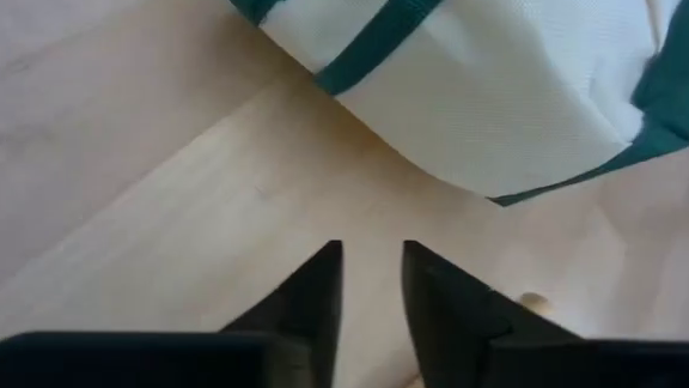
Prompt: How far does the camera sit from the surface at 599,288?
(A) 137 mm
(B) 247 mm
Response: (B)

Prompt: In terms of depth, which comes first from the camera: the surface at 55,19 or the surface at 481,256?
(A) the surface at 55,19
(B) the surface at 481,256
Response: (A)

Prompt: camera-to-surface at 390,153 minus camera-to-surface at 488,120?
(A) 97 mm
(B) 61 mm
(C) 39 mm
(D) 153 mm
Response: (B)

